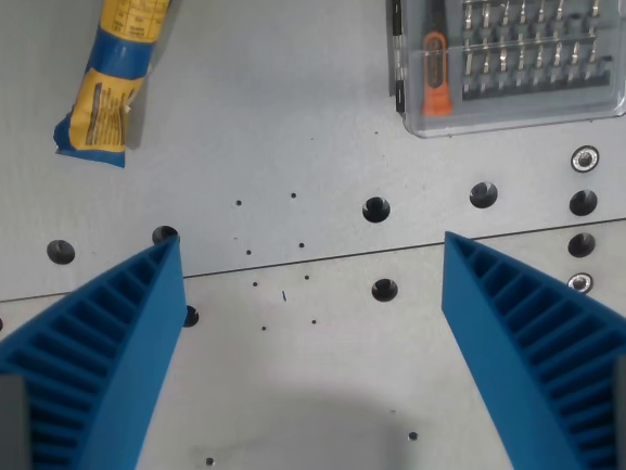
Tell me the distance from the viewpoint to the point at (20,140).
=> 41.4 centimeters
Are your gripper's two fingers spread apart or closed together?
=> Spread apart
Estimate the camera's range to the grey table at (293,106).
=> 40.7 centimeters
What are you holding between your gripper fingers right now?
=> Nothing
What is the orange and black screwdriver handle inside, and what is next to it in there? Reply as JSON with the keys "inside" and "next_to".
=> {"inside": "clear plastic case", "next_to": "metal bits"}
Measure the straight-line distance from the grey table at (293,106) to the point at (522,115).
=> 13.8 centimeters
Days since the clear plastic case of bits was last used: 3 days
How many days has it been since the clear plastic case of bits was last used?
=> It has been 3 days since the clear plastic case of bits was last used.
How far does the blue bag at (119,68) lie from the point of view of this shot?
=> 36.3 centimeters
